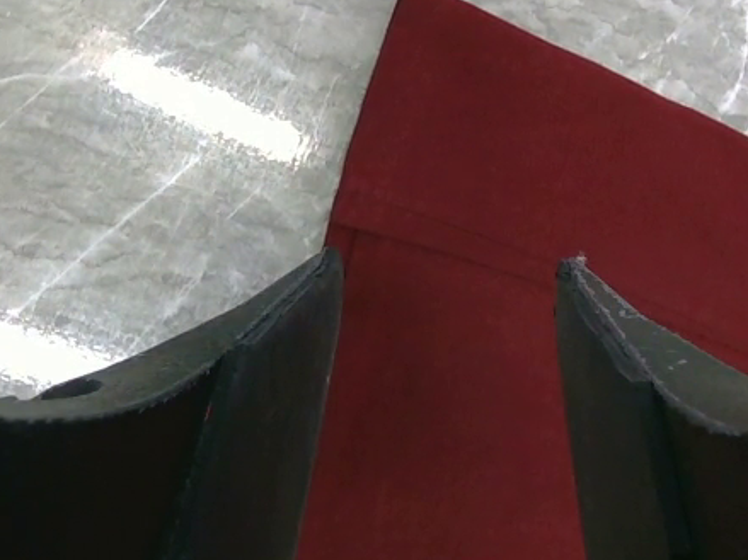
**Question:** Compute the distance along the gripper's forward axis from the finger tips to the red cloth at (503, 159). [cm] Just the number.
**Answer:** 11.6

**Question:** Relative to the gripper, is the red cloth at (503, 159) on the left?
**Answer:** No.

